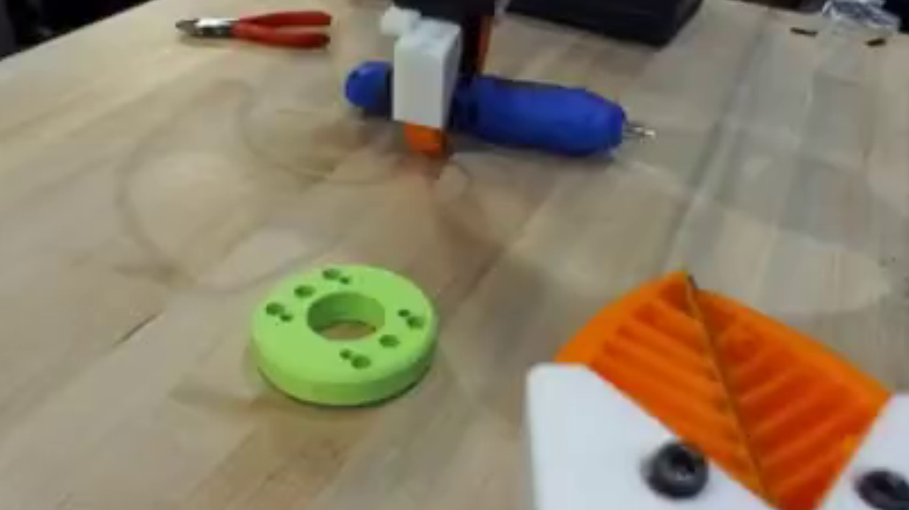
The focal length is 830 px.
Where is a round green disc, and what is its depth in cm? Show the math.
Pixel: (340, 303)
Edges: (251, 336), (433, 336)
Apparent size = 433 - 251 = 182 px
Physical size ~ 8.4 cm
Distance from the camera = focal length * physical size / apparent size = 830 * 8.4 / 182 = 38.3 cm
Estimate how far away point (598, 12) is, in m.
0.78
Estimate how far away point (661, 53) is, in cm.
76.6
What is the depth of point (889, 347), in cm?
44.6
